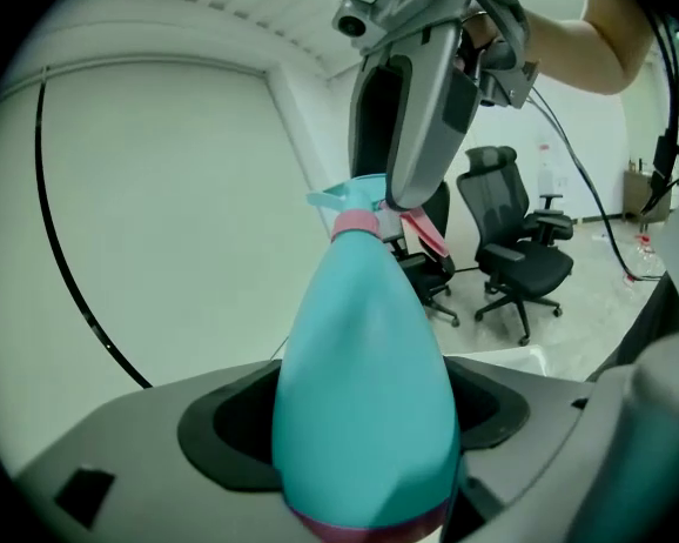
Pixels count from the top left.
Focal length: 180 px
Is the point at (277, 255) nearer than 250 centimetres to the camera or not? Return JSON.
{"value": true}
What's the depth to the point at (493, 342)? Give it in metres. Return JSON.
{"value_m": 0.950}
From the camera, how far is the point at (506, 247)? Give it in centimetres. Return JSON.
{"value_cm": 100.9}
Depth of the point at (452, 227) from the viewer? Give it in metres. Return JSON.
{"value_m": 1.668}
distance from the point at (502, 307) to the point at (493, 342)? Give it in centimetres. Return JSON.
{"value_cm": 38.1}
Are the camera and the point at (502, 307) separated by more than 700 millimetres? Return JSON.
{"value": true}
